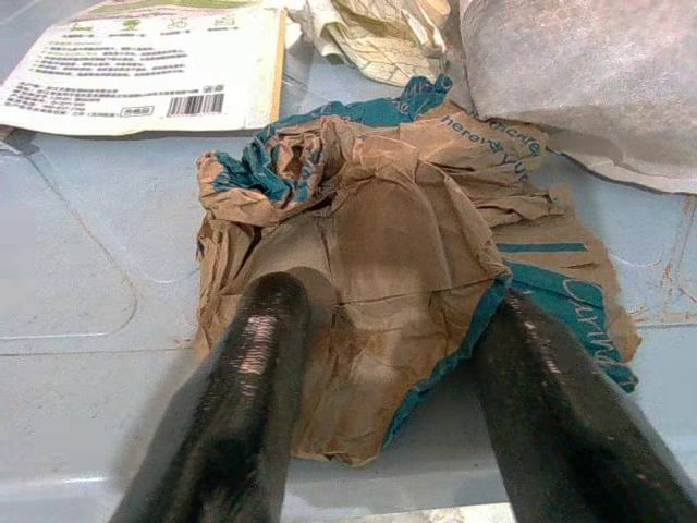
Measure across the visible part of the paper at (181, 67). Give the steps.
Real size ≈ 10.6 cm
Opposite edges: (15, 67), (280, 67)
Apparent size = 280 − 15 = 265 px
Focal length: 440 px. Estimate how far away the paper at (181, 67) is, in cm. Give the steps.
Distance = focal length × real size / apparent size = 440 × 10.6 / 265 = 17.6 cm
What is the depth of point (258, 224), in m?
0.117
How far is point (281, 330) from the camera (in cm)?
8.3
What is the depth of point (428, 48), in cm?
18.7
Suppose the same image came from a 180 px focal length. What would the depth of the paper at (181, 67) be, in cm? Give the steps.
Distance = focal length × real size / apparent size = 180 × 10.6 / 265 = 7.2 cm
